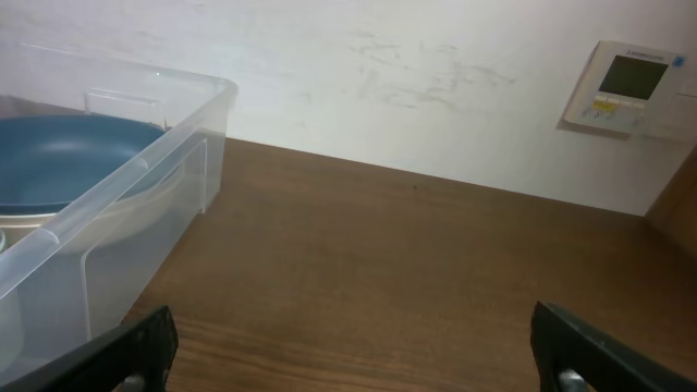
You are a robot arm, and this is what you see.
Input: Can you tell how far the wall thermostat is from the camera? Roughly is fine. Don't use digits.
Output: fifty-two centimetres
Input: I'm curious how wide the wall thermostat is. Roughly is fine. Don't use digits.
Output: fourteen centimetres
